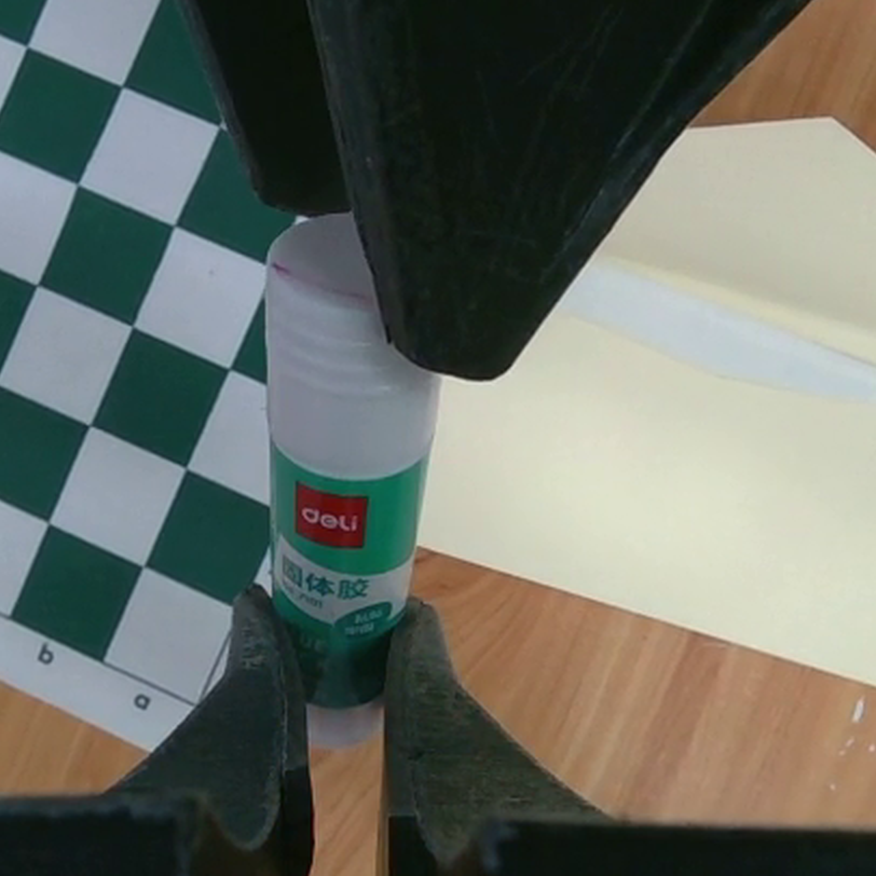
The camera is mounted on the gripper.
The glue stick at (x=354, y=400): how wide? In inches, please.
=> 0.7 inches
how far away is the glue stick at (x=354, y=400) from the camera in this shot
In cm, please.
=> 9.6 centimetres
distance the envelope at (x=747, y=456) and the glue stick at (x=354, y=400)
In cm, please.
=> 24.5 centimetres
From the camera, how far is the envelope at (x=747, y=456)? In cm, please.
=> 30.6 centimetres
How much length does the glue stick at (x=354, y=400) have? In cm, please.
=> 5.3 centimetres
